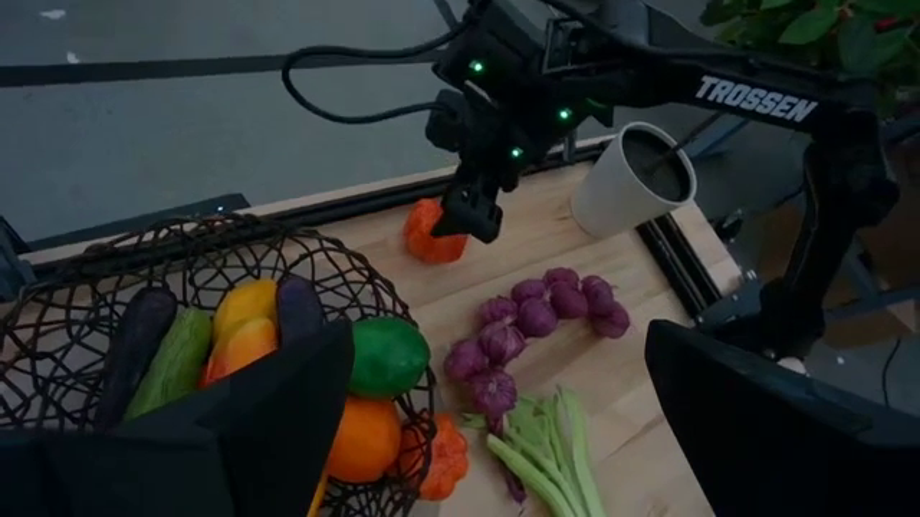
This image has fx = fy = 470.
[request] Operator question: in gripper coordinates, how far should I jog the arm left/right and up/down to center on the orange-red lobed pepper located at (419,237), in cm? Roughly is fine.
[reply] 6 centimetres left; 10 centimetres down
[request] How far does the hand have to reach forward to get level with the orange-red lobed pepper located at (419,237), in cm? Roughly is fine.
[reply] 42 centimetres
